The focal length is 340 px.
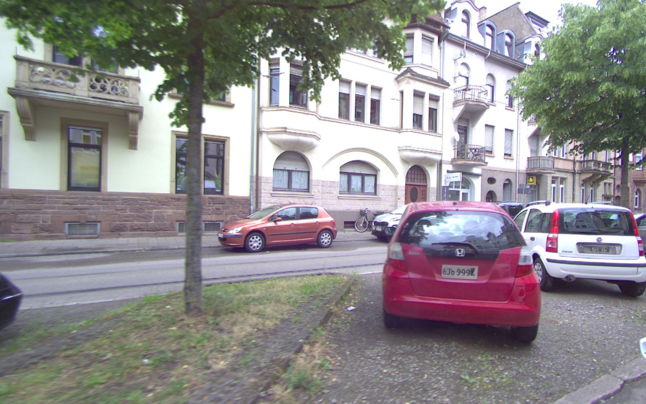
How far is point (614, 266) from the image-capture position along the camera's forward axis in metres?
5.37

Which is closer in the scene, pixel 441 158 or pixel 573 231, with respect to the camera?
pixel 573 231

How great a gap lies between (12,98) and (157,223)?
18.1 feet

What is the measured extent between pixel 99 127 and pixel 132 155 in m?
1.37

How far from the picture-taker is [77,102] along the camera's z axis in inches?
445

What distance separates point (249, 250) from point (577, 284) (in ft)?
26.6

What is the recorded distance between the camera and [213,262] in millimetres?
8013

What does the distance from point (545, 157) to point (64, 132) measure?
92.1 feet

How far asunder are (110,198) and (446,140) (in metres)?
17.9

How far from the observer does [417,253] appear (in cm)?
360

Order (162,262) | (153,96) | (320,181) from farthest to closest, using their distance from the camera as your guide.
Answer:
(320,181), (162,262), (153,96)

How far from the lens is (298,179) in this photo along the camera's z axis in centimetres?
1649

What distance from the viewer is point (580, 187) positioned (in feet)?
98.1

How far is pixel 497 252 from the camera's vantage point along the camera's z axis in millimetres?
3408

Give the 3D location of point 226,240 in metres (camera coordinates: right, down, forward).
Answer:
(-2.94, 1.12, 10.42)

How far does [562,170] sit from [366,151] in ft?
67.2

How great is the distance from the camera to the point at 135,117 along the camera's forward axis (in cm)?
1206

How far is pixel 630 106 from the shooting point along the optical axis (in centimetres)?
808

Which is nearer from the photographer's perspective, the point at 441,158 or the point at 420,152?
the point at 420,152

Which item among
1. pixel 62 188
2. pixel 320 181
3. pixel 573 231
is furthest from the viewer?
pixel 320 181

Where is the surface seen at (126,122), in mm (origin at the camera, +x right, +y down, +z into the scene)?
(-6822, -2654, 11911)

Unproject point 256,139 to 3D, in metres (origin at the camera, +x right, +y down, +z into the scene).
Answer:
(-2.94, -2.66, 14.99)

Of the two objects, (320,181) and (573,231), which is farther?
(320,181)
